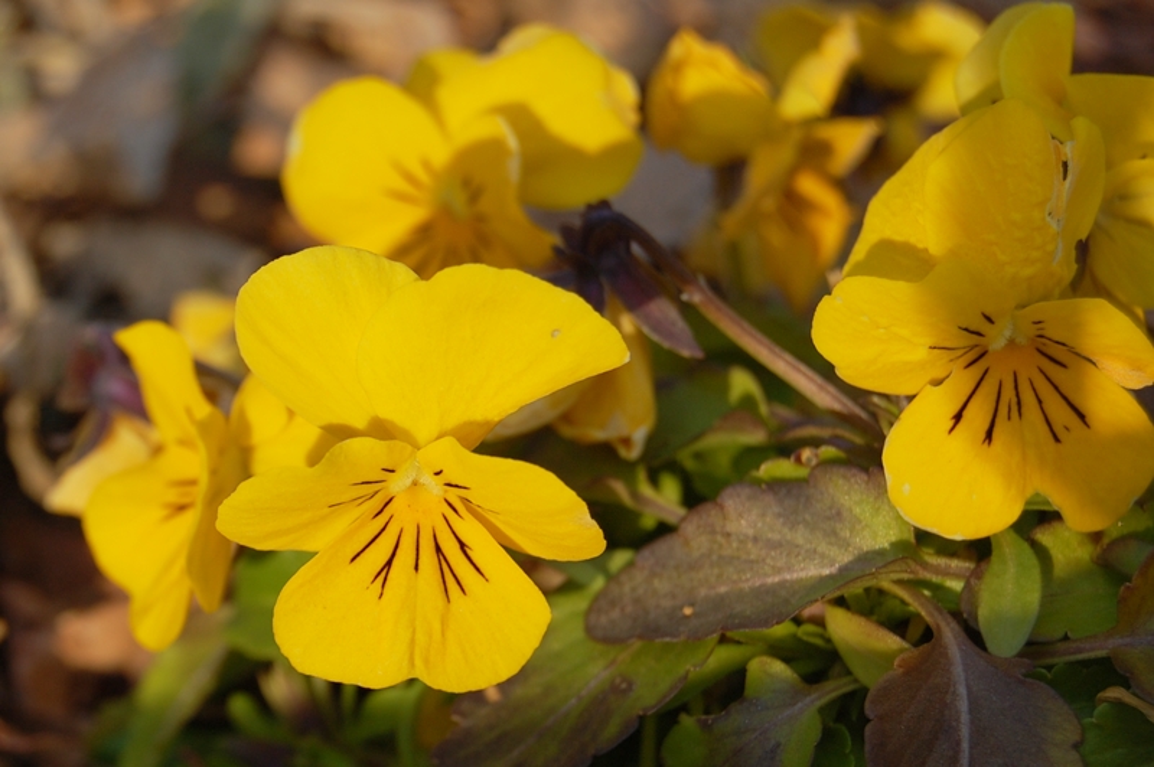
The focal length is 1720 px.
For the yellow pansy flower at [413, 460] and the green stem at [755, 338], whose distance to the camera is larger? green stem
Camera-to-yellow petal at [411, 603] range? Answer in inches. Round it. 7
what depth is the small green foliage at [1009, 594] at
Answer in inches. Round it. 7
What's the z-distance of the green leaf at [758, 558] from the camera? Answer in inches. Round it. 7
